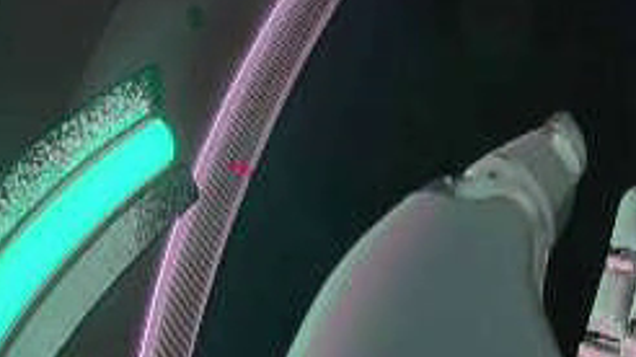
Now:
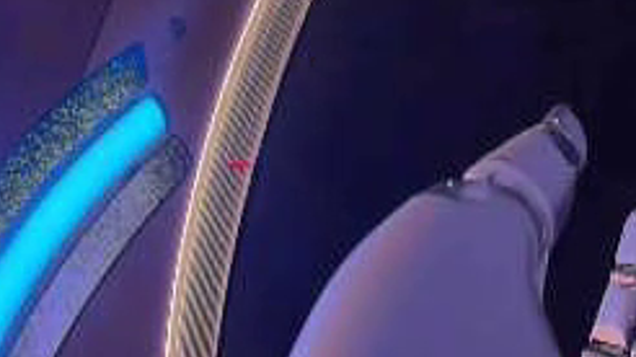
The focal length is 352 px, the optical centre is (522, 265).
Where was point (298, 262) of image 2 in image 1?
[287, 283]
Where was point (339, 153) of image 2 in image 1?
[339, 184]
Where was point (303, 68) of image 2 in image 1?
[313, 87]
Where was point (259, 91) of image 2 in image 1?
[267, 100]
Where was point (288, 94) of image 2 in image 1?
[295, 109]
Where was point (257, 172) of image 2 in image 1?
[256, 175]
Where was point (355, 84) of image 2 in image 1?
[362, 117]
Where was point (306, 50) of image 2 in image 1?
[317, 69]
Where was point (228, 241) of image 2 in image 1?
[219, 244]
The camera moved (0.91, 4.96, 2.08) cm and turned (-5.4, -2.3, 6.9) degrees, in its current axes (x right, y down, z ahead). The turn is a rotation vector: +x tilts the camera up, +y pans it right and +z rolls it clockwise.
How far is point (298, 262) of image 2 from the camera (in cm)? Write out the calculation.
Match in image 1: (287, 283)
Lens distortion: too large to triangulate
Estimated depth ≈ 103.8 cm
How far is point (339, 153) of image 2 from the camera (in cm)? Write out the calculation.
Match in image 1: (339, 184)
Lens distortion: too large to triangulate
Estimated depth ≈ 103.3 cm
